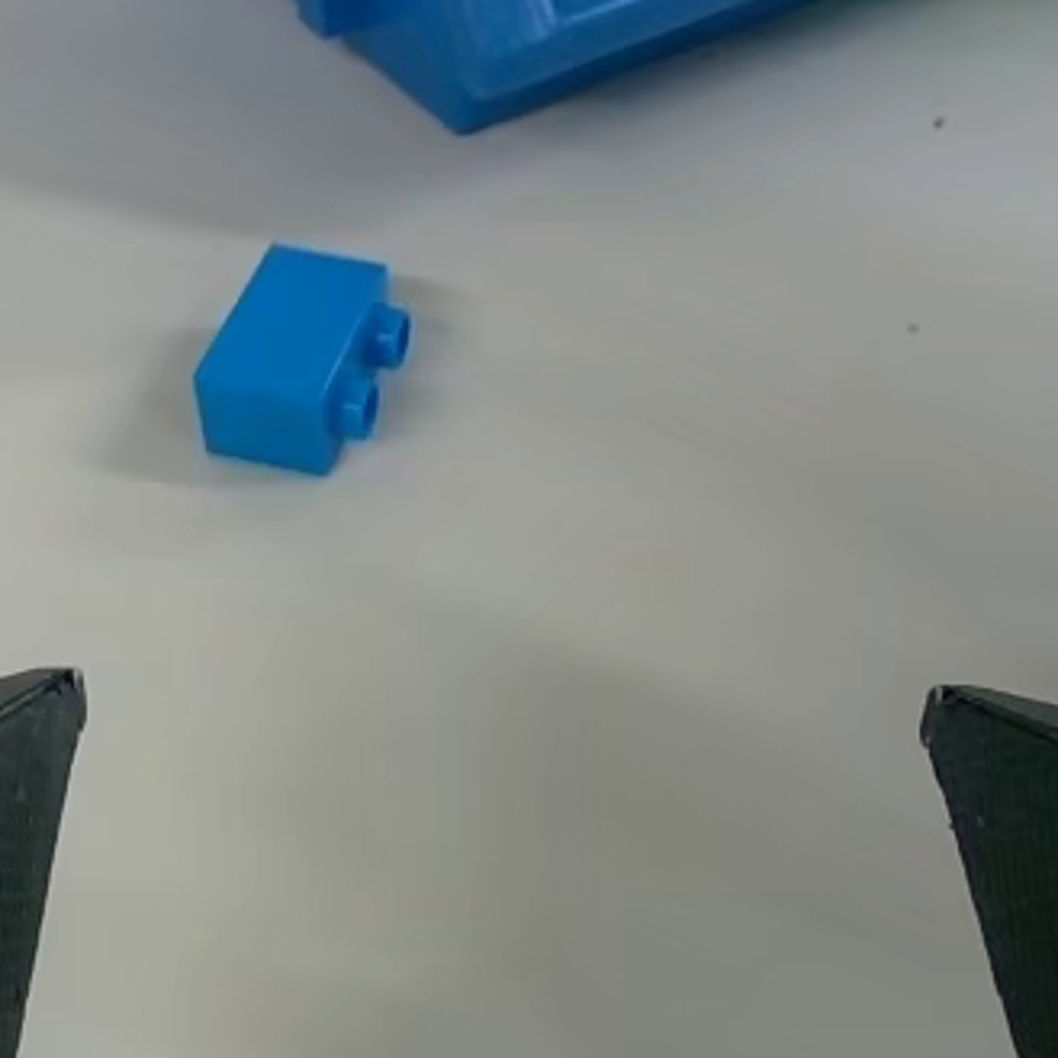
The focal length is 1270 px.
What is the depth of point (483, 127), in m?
0.241
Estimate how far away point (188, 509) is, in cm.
17.8
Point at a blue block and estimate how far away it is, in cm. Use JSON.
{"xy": [300, 361], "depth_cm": 18.3}
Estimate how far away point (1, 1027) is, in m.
0.084
